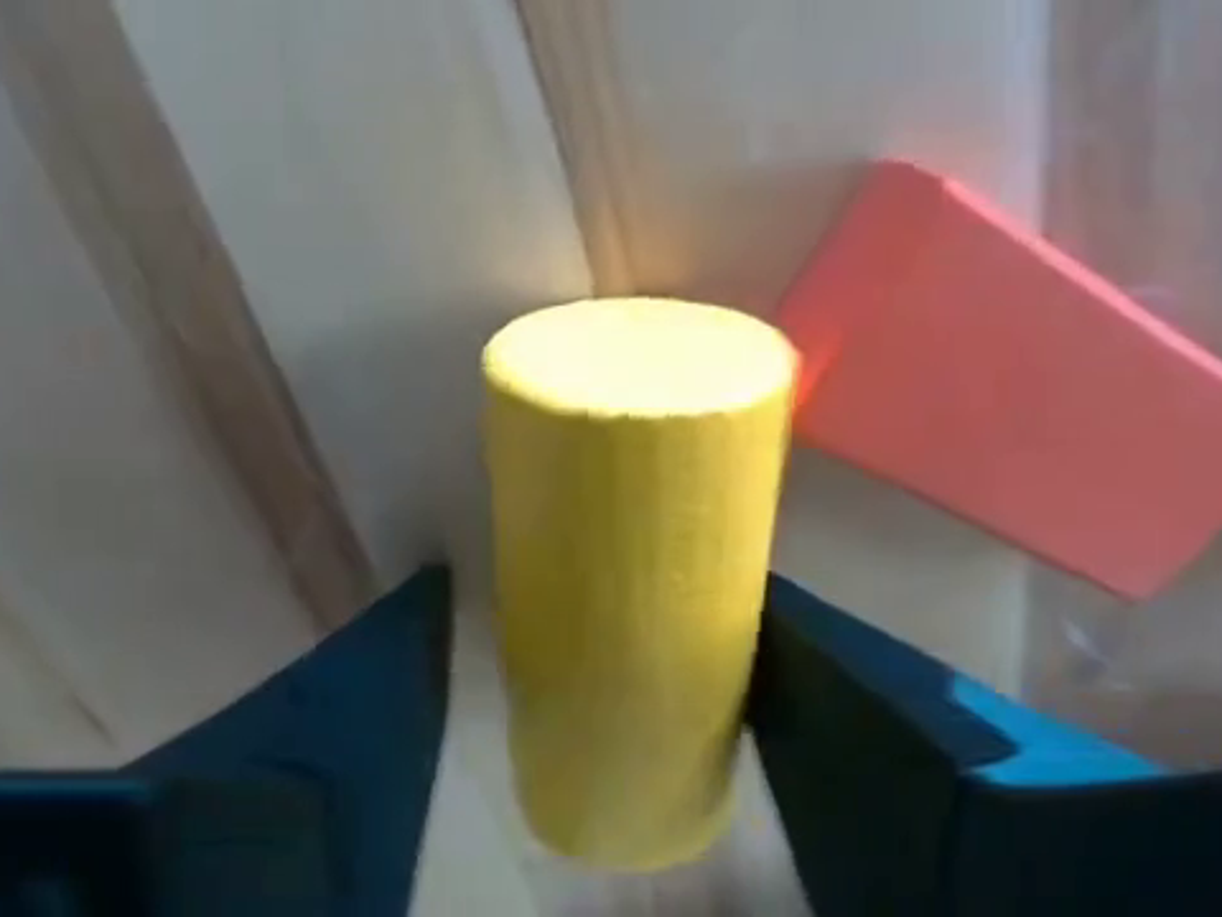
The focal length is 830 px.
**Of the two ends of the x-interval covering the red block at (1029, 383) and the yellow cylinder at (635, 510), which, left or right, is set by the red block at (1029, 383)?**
right

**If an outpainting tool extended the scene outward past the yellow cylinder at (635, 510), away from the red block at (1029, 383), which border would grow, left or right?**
left

